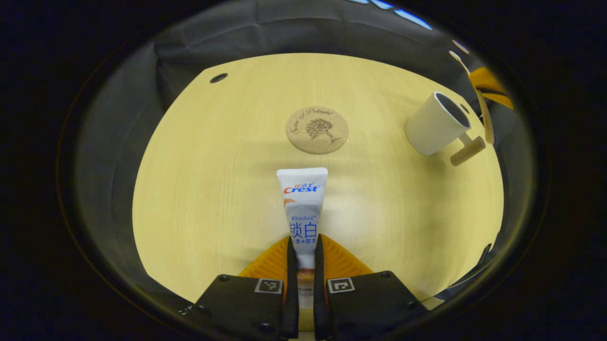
Query: What depth does the camera see the point at <340, 70> at? Round it.
Result: 31 centimetres
Query: Find the real distance, not the image one, between the point at <272, 192> and the point at <358, 84>. Round it.
Result: 33 centimetres
Query: Tell me the distance from the viewpoint to the point at <358, 84>. Round it.
Result: 28 centimetres
